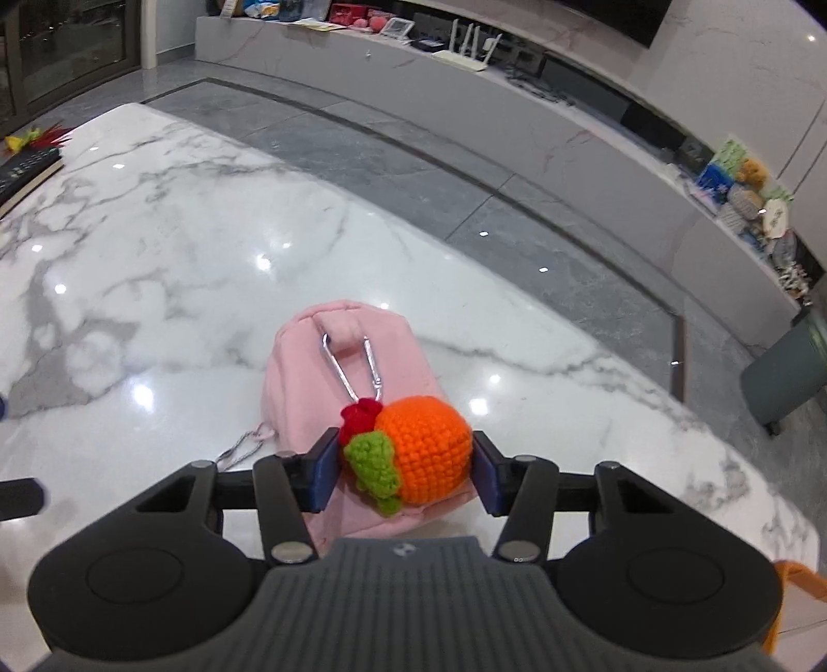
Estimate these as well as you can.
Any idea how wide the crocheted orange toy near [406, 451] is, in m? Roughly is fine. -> 0.04
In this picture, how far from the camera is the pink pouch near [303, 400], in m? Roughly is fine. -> 0.16
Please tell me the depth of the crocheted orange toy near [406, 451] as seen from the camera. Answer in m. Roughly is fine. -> 0.11
